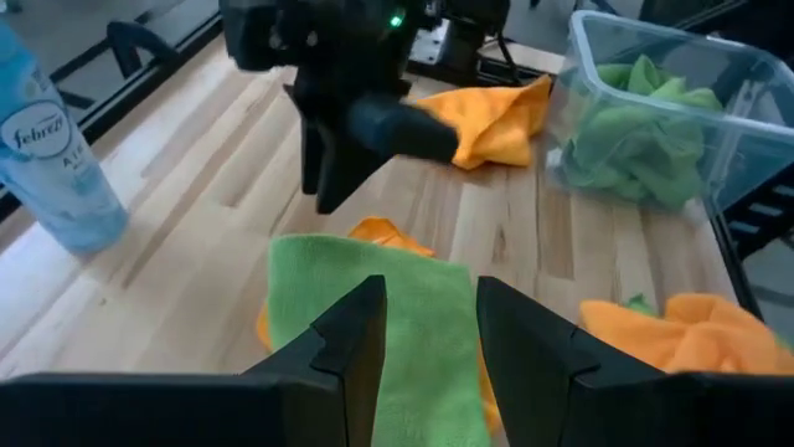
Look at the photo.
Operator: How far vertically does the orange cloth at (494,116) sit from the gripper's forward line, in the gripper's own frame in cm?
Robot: up by 1.4 centimetres
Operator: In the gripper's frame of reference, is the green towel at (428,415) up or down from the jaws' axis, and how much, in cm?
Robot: down by 16.7 centimetres
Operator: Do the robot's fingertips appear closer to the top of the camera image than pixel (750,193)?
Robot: no
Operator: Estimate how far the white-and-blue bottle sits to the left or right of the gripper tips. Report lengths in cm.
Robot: left by 26.4 centimetres
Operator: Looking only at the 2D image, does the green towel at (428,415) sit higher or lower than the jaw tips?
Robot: lower
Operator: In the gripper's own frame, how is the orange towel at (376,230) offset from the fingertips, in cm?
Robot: left by 3.5 centimetres, down by 8.5 centimetres, forward by 28.0 centimetres
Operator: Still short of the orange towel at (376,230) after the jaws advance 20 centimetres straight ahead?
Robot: yes
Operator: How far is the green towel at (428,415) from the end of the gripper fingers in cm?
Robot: ~20.9 centimetres
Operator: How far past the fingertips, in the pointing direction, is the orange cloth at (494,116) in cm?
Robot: ~43.0 centimetres
